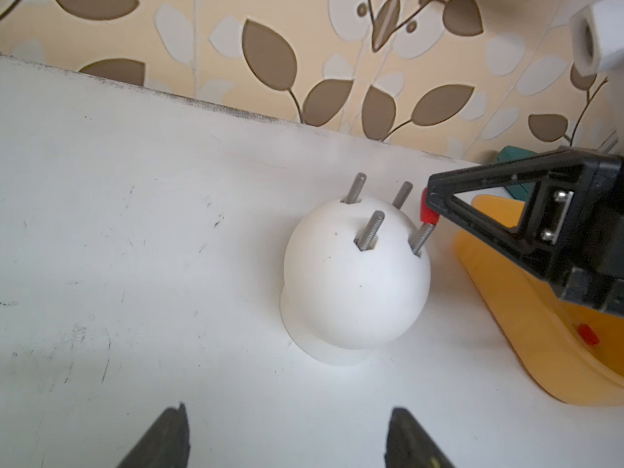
<question>whats the distance to the red cap at 428,216 from the gripper fingers
Use cm.</question>
<answer>17.9 centimeters</answer>
<question>whats the distance to the yellow tray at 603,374 from the gripper fingers
Use cm.</question>
<answer>32.5 centimeters</answer>
